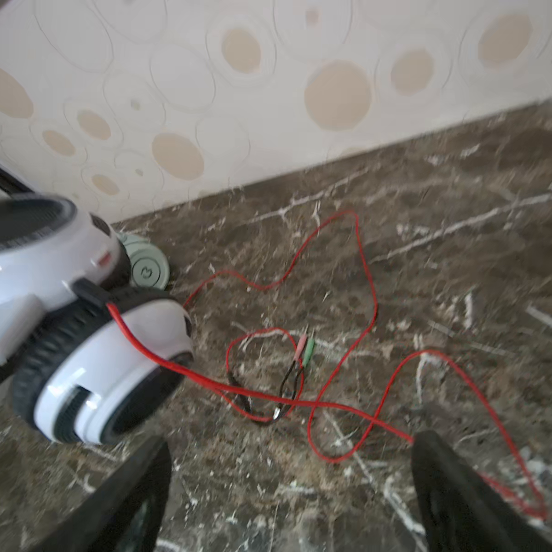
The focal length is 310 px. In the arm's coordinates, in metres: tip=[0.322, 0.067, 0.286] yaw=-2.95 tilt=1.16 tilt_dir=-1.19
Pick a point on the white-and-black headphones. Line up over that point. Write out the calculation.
White-and-black headphones: pixel (41, 311)
Where the gripper would land: (402, 498)
Error right in the picture ≈ -0.133 m
Error up in the picture ≈ 0.067 m
Picture right, in the arm's axes = (cos(yaw), sin(yaw)) = (cos(-2.95), sin(-2.95)) = (-0.982, -0.190)
Picture up, in the arm's axes = (-sin(yaw), cos(yaw)) = (0.190, -0.982)
Move = error right × picture right + error up × picture up = -0.133 × (-0.982, -0.190) + 0.067 × (0.190, -0.982) = (0.143, -0.041) m
New position = tip + move = (0.322, 0.067) + (0.143, -0.041) = (0.465, 0.026) m
Distance to move = √(0.143² + (-0.041)²) = 0.149 m
Lined up to begin with (within 0.02 m)? 0.149 ≥ 0.02, so no
